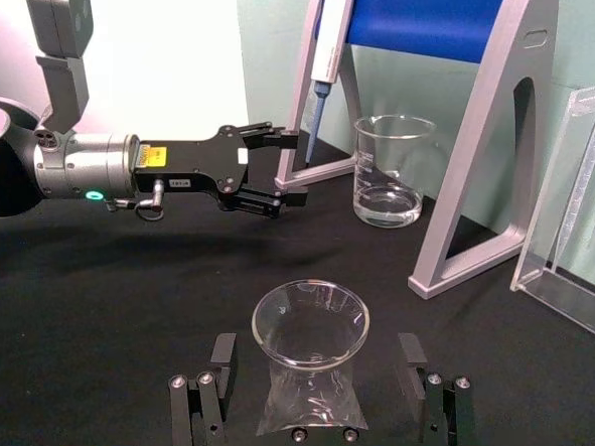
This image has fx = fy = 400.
(1) Can you see whether pixel (x=550, y=239) or pixel (x=377, y=82) is farther from the camera? Tell me briefly.
Solution: Pixel (x=377, y=82) is further away.
(2) Which is nearer to us in this shot, pixel (x=533, y=336) or pixel (x=336, y=189)? Tell me briefly.
Solution: Going with pixel (x=533, y=336).
(3) Estimate how far from the lens pixel (x=210, y=108) is. Report lengths in metres. Tell me briefly.
Solution: Its depth is about 1.037 metres.
(4) Find the distance between pixel (x=541, y=313) and the camera. Report lengths in metres. Tell me briefly.
Solution: It's 0.349 metres away.
(5) What's the camera's distance to pixel (x=60, y=194)? Report lengths in metres. Tell me briefly.
Solution: Somewhere near 0.333 metres.
